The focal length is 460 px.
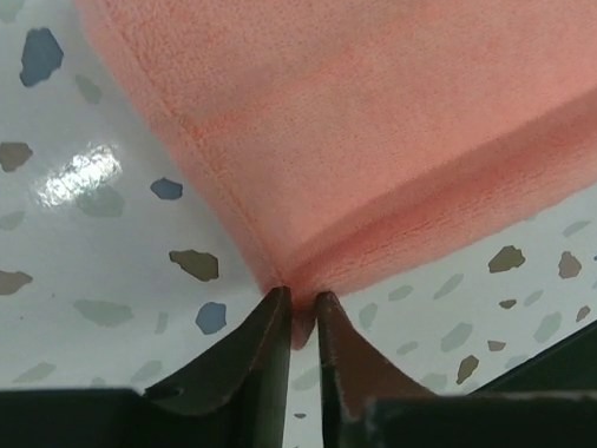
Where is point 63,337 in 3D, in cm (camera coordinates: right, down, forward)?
(-8.4, 4.0, 16.8)

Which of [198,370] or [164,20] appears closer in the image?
[198,370]

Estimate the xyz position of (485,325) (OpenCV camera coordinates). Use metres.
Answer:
(0.094, 0.051, 0.224)

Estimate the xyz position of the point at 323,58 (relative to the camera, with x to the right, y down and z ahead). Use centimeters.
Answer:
(0.8, -5.0, 13.8)

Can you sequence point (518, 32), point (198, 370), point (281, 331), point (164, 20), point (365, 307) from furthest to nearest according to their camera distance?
1. point (365, 307)
2. point (518, 32)
3. point (164, 20)
4. point (281, 331)
5. point (198, 370)

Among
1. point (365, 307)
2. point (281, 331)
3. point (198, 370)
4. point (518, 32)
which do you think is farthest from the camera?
point (365, 307)

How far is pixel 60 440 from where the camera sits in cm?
3.2

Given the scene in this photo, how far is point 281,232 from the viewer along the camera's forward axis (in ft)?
0.530

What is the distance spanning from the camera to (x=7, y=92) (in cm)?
12.6

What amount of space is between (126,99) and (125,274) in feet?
0.198

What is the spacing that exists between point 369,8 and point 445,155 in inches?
2.25

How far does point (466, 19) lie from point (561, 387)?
0.230m

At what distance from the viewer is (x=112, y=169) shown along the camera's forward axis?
0.468ft

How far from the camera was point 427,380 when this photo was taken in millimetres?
234

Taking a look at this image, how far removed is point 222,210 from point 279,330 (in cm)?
6.2

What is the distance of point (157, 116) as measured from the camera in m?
0.136

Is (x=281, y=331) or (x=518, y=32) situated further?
(x=518, y=32)

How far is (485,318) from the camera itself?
22.2cm

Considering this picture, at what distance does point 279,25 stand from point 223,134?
1.43 inches

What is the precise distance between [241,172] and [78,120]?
0.160 ft

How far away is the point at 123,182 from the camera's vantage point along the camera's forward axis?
0.478 ft

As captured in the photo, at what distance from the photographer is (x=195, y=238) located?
0.161m
